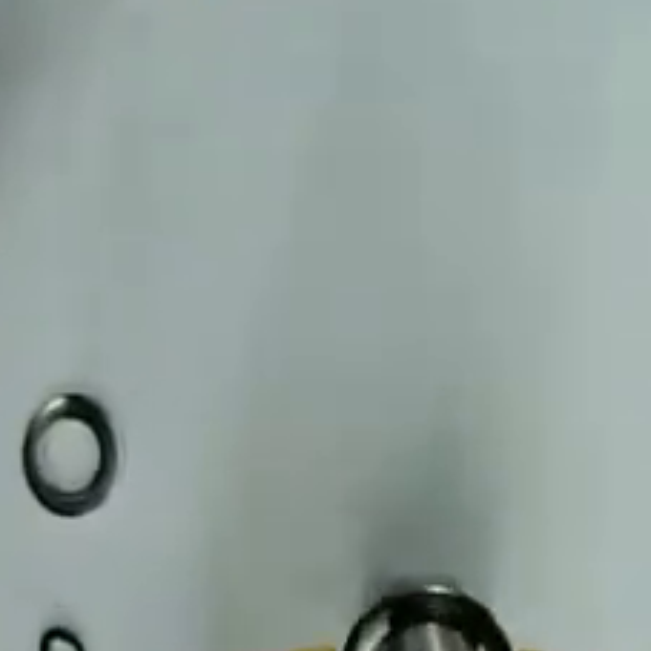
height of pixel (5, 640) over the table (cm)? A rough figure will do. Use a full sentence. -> Measured up from the table, pixel (5, 640) is at 0 cm.
